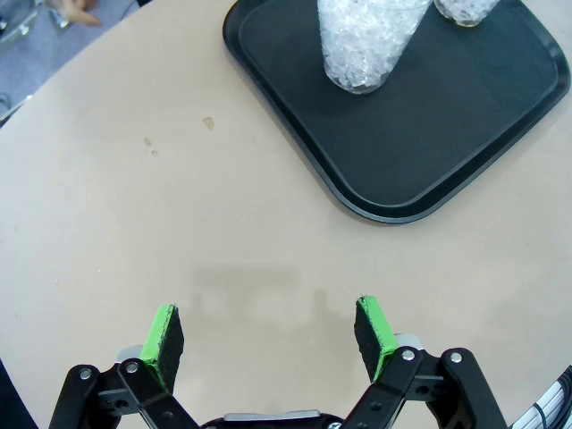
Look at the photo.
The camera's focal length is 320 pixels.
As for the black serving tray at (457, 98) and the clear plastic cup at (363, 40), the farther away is the black serving tray.
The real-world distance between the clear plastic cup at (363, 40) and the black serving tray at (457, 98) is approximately 5.0 inches.
